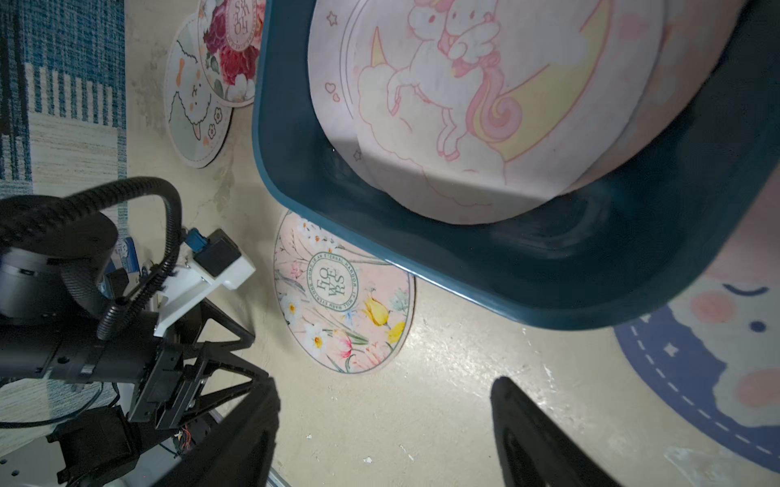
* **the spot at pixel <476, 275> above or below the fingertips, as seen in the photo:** above
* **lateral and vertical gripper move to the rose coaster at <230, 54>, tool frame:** left 0.186 m, up 0.128 m
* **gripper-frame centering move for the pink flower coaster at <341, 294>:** left 0.045 m, down 0.077 m
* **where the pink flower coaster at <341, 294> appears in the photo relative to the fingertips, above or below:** above
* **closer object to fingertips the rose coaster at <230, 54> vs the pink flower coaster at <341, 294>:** the pink flower coaster
